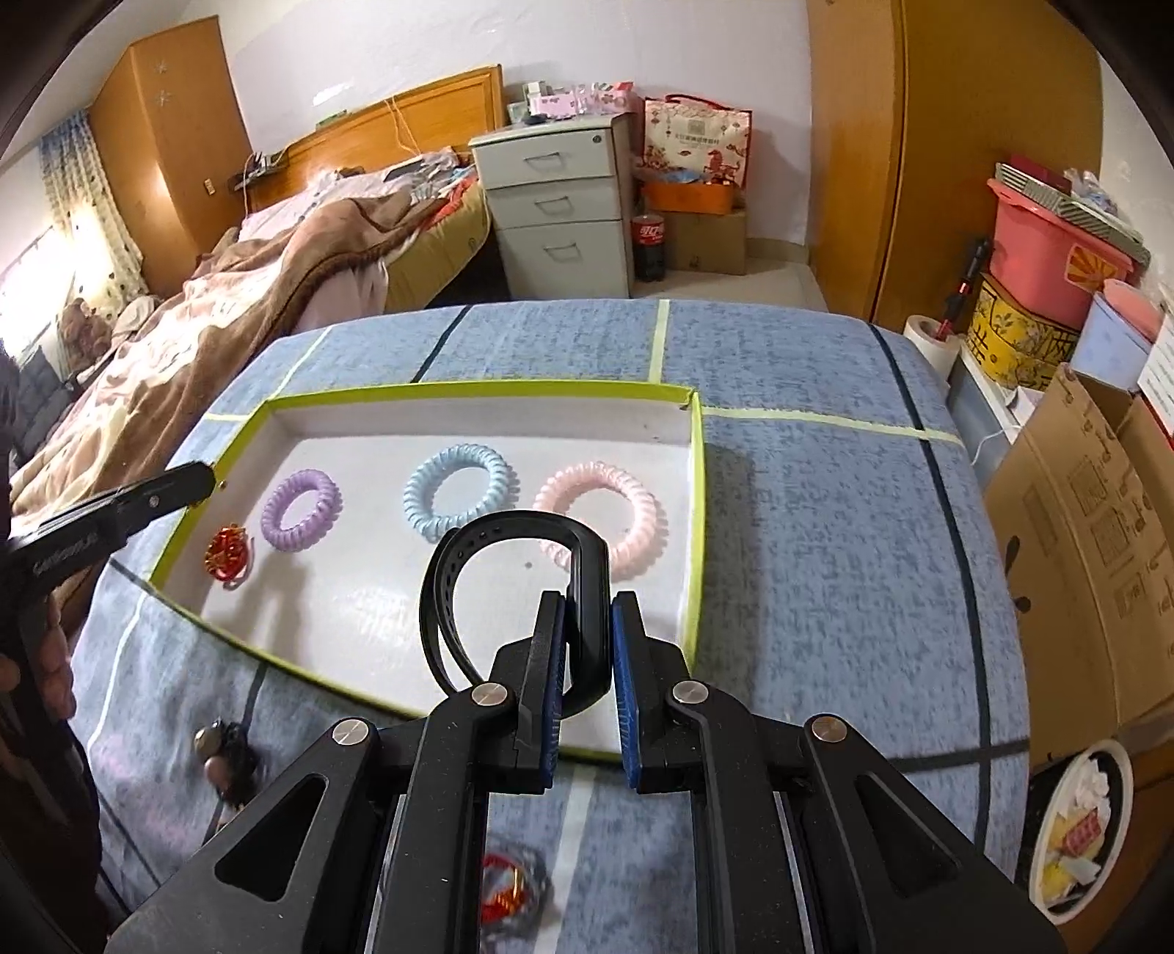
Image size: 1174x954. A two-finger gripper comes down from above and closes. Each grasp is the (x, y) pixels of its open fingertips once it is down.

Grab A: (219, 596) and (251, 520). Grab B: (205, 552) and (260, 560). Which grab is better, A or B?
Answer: A

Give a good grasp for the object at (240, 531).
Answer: [[207, 600], [255, 513]]

